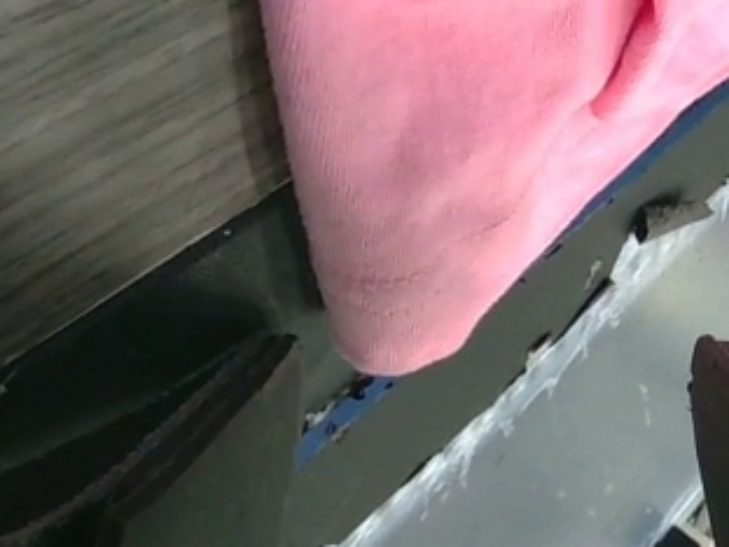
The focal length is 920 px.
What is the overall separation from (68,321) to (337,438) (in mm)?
75

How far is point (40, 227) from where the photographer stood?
0.357 feet

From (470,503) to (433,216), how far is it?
0.150 meters

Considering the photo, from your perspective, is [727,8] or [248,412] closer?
[248,412]

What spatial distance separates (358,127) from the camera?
122mm

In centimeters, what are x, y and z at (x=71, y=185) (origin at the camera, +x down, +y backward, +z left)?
(-1.0, -10.9, 3.2)

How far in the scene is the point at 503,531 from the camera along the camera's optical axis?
0.308 meters

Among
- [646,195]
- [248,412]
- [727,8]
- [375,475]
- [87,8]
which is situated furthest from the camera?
[646,195]

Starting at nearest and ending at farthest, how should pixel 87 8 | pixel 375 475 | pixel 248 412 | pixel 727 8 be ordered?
pixel 87 8 < pixel 248 412 < pixel 727 8 < pixel 375 475

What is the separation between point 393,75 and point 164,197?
0.033m

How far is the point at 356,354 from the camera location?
0.151 m

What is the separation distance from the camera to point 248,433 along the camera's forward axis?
125 millimetres

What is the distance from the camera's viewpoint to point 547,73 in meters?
0.138

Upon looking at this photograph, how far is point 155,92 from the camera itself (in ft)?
0.357

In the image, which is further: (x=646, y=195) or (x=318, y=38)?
(x=646, y=195)

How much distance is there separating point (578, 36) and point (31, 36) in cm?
8.0

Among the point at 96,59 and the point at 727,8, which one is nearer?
the point at 96,59

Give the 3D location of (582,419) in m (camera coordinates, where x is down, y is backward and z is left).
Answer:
(0.049, -0.304, -0.074)

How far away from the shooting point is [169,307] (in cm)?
13.2

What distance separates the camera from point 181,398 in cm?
11.4

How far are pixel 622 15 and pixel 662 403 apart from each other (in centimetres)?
26.7

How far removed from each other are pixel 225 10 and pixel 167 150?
0.019 meters

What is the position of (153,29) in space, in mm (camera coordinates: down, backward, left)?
(-27, -104, 23)
